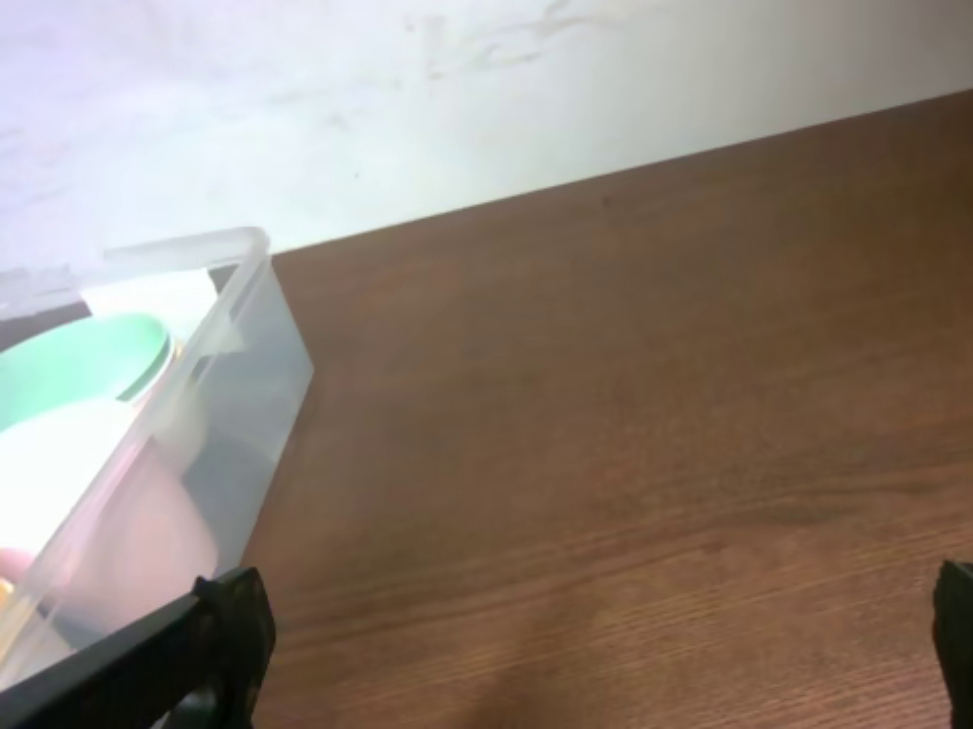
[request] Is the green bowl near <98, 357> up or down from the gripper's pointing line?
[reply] down
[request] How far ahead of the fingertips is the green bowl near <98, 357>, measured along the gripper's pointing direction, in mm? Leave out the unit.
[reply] 278
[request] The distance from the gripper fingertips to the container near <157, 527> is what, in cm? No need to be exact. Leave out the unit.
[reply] 24
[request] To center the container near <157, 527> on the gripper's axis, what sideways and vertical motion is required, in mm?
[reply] left: 171; down: 96
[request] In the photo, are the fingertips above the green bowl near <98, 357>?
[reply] no
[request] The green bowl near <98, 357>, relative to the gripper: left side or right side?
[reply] left
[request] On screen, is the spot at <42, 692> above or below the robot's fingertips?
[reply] below
